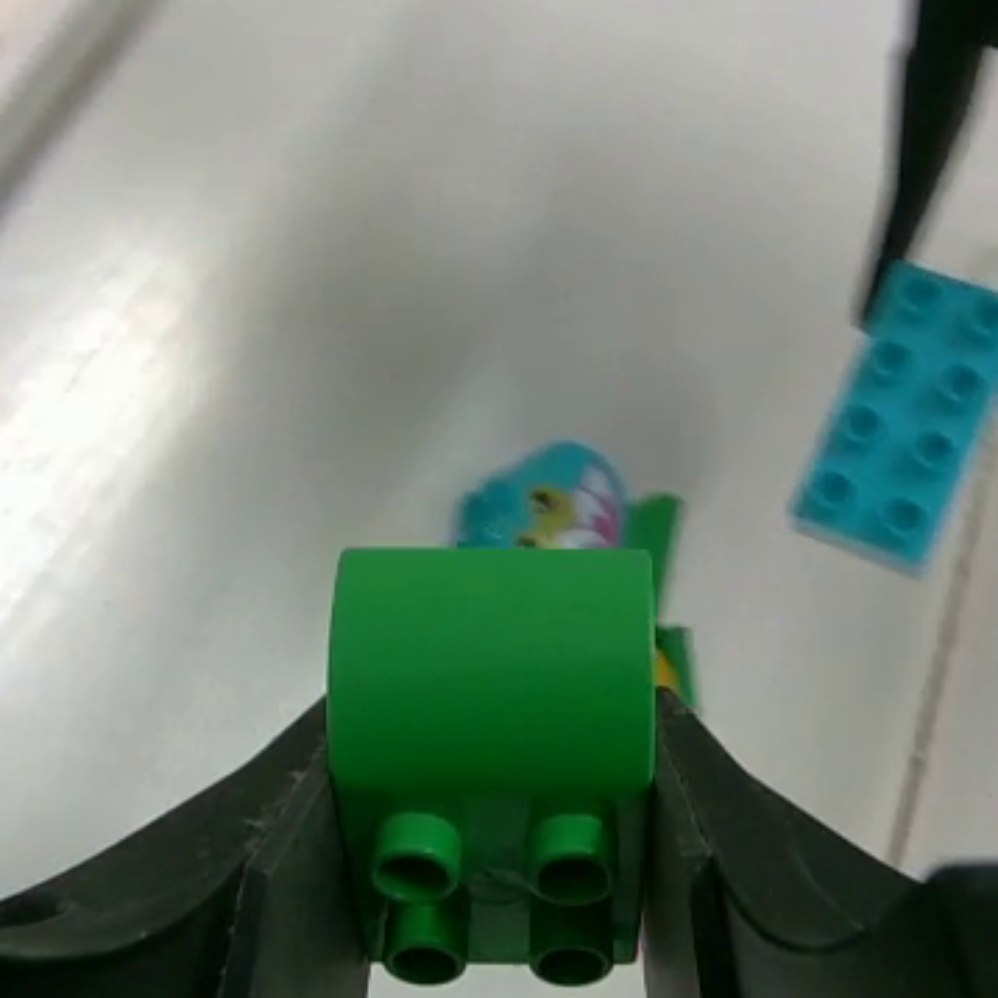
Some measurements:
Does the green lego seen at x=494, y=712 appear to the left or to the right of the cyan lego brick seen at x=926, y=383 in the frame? left
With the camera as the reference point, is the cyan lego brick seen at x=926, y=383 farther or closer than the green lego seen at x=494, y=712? farther
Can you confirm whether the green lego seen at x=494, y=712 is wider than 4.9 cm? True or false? false
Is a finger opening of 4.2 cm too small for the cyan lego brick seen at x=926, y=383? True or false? false
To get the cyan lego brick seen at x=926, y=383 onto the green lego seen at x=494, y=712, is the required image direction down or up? down
